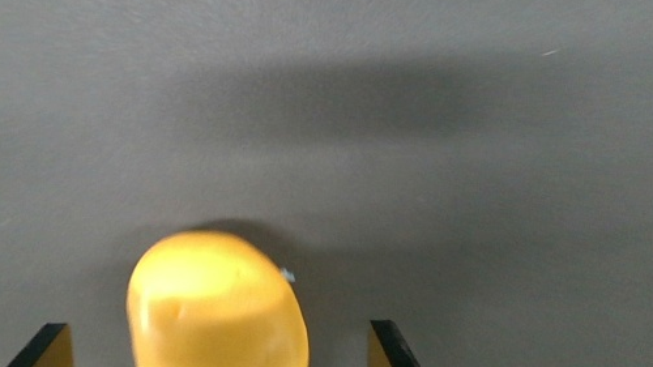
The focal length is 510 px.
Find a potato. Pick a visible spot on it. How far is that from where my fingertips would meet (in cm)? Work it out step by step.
Where the fingertips would meet: pixel (221, 355), depth ≈ 16.4 cm
Potato: pixel (217, 348), depth ≈ 16.9 cm
Ahead = object depth - fingertip depth = 16.9 - 16.4 = 0.5 cm
Right of the fingertips ≈ -0.2 cm
Down from the fingertips ≈ 0.0 cm
Distance = sqrt(ahead^2 + right^2 + down^2) = sqrt(0.5^2 + (-0.2)^2 + 0.0^2) = 0.5 cm
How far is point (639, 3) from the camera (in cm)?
17.1
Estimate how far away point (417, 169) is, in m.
0.19
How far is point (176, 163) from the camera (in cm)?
19.8
